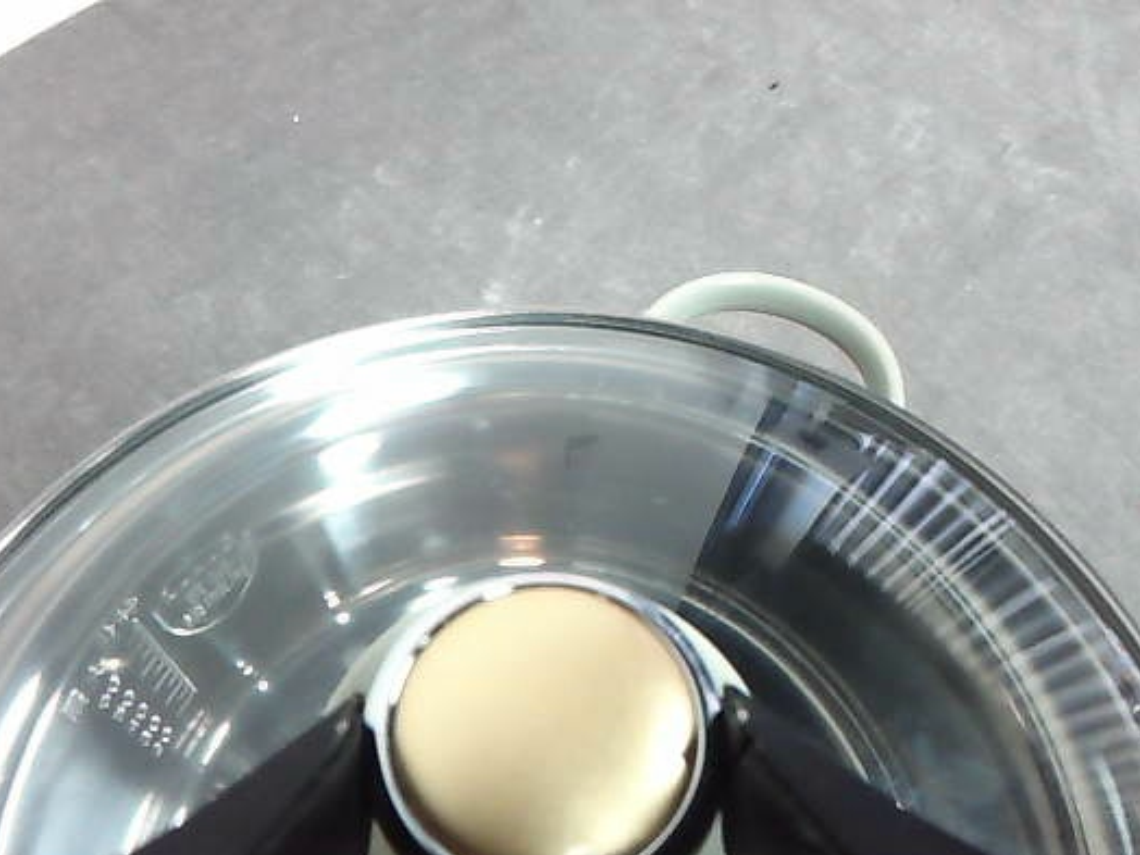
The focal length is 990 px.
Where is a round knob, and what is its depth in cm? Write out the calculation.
Pixel: (544, 719)
Edge pixels: (392, 735), (697, 735)
Size in pixels = 697 − 392 = 305 px
Physical size ≈ 3.4 cm
Distance = focal length × physical size / size in pixels = 990 × 3.4 / 305 = 11.0 cm
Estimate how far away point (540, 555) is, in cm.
26.3
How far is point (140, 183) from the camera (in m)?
0.44
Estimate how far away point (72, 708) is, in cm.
20.8
